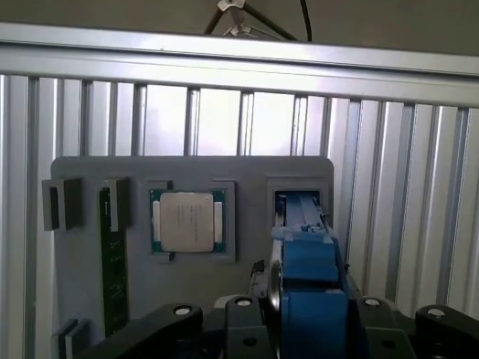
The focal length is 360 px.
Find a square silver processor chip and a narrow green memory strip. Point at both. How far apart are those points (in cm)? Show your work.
Square silver processor chip: at (186, 213), depth ≈ 25.5 cm
Narrow green memory strip: at (113, 256), depth ≈ 25.7 cm
Gap in the image plane ≈ 6.2 cm
Depth gap = 25.7 - 25.5 = 0.2 cm
Distance = sqrt(gap in the image plane^2 + depth gap^2) = sqrt(6.2^2 + 0.2^2) = 6.2 cm
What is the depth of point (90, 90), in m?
0.272
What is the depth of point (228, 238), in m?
0.260
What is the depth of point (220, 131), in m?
0.272
